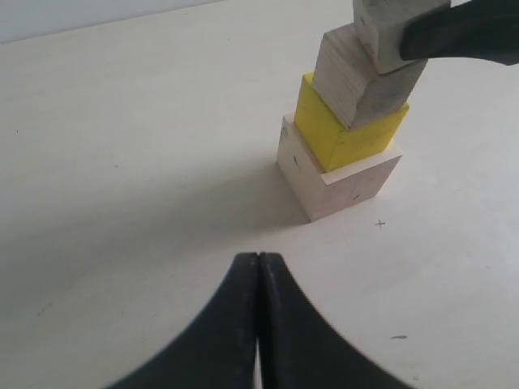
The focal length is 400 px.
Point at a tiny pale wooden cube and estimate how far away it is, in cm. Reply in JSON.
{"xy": [325, 194], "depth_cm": 34.5}
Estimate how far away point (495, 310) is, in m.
0.361
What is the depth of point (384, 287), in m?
0.368
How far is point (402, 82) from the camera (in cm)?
26.5
